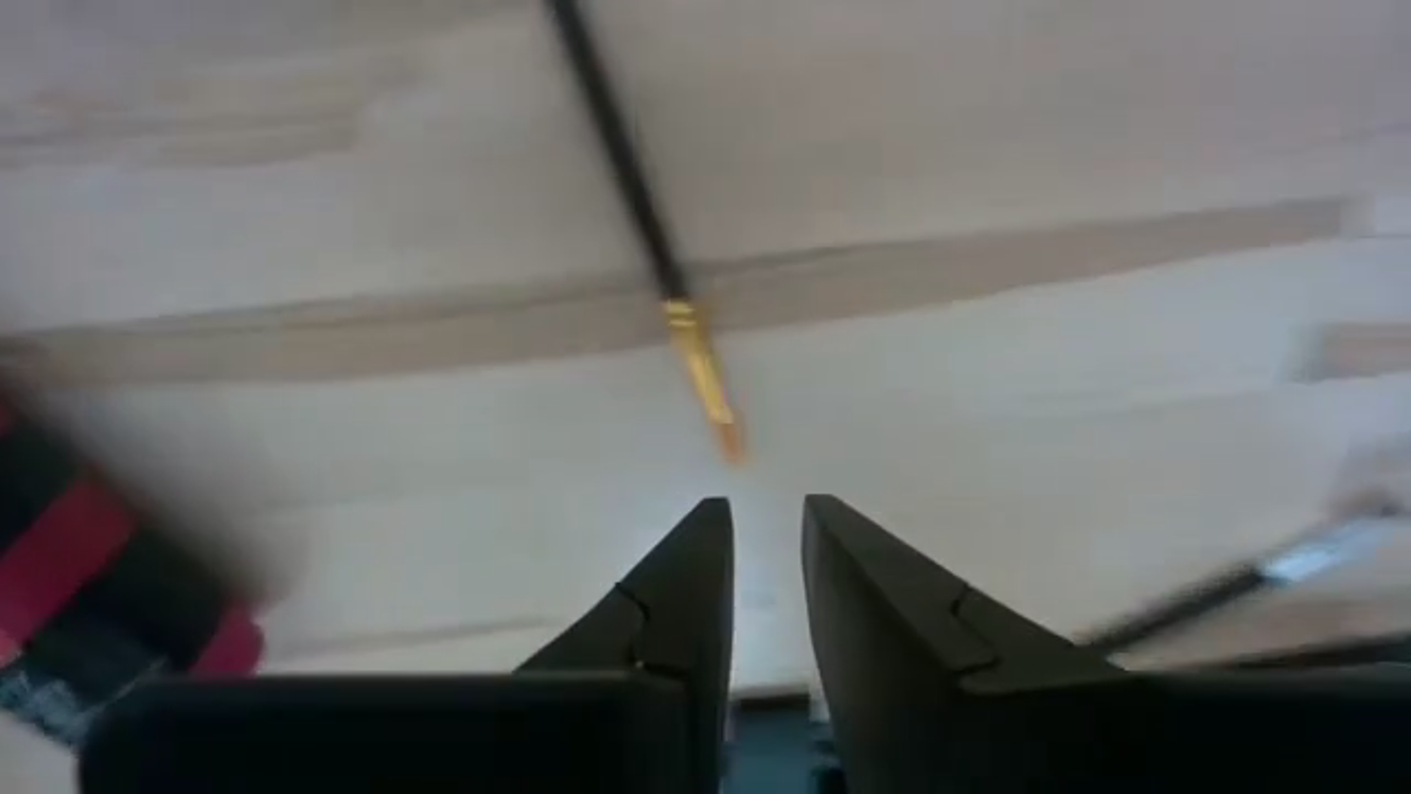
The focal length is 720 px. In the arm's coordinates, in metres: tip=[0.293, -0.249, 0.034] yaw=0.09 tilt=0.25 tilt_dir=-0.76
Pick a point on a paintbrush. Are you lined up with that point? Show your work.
Paintbrush: pixel (640, 210)
Where the gripper would land: (722, 383)
Error right in the picture ~ -0.015 m
Error up in the picture ~ 0.037 m
Picture right, in the arm's axes = (cos(yaw), sin(yaw)) = (cos(0.09), sin(0.09)) = (0.996, 0.090)
Picture up, in the arm's axes = (-sin(yaw), cos(yaw)) = (-0.090, 0.996)
Move = error right * picture right + error up * picture up = -0.015 * (0.996, 0.090) + 0.037 * (-0.090, 0.996) = (-0.018, 0.036) m
Goal = tip + move = (0.293, -0.249) + (-0.018, 0.036) = (0.275, -0.213) m
Distance to move = sqrt((-0.018)**2 + 0.036**2) = 0.040 m
Lined up (within 0.02 m)? 0.040 >= 0.02, so no
